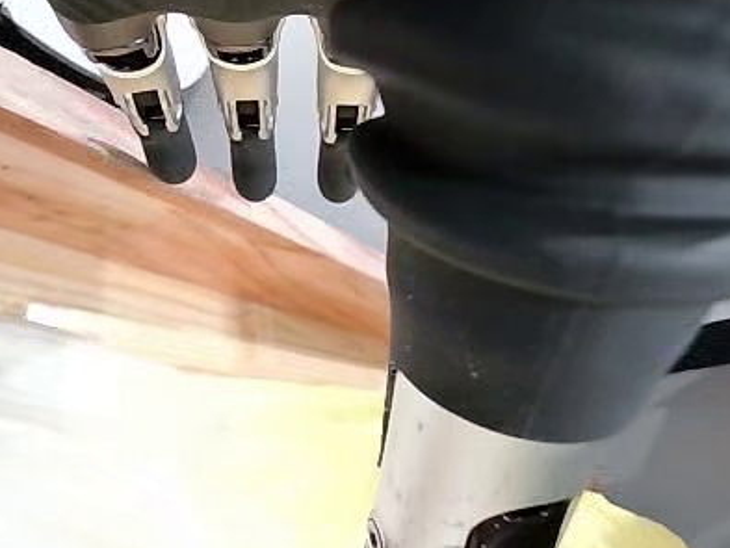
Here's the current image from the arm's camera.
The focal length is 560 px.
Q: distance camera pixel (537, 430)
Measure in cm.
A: Pixel (537, 430) sits about 7.6 centimeters away.
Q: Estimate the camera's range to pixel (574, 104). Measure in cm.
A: Roughly 5.2 centimeters.
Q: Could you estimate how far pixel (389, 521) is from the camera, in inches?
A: The depth is 3.8 inches.
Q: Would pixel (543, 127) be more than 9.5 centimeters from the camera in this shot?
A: No.
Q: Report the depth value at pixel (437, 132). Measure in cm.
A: Approximately 5.9 centimeters.
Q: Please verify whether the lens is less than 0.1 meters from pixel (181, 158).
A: No.
